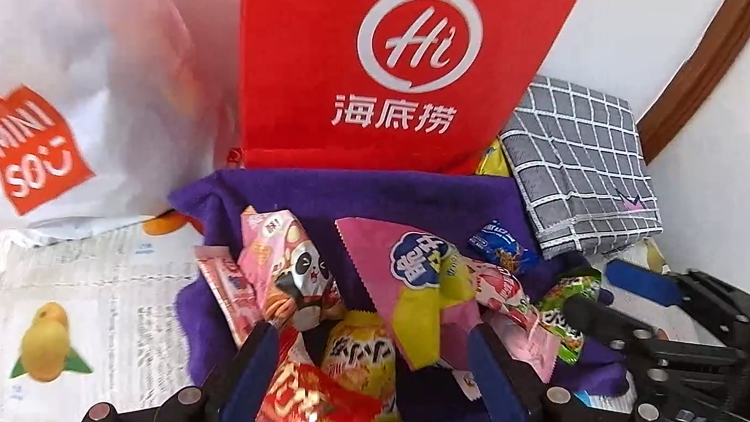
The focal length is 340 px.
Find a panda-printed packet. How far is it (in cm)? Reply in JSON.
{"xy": [296, 290], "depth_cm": 18.0}
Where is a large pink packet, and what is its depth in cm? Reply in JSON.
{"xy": [414, 275], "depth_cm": 17.6}
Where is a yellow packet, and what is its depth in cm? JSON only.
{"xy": [359, 351], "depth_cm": 17.4}
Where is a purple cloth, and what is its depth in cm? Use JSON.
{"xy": [447, 206], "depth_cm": 30.3}
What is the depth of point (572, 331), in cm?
24.7
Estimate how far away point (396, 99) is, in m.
0.23
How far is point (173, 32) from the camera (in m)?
0.17
